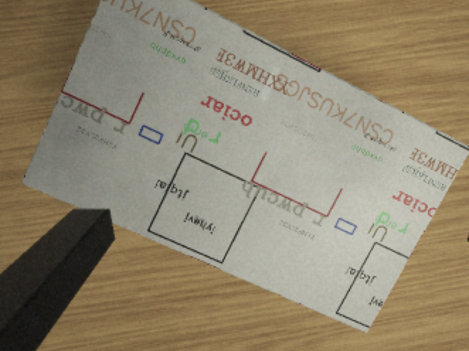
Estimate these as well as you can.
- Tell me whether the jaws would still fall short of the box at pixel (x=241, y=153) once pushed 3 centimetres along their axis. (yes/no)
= yes
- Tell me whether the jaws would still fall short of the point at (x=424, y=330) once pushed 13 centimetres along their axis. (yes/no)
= no
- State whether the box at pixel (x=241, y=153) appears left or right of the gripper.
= left
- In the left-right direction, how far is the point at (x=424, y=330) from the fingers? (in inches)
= right 4.0
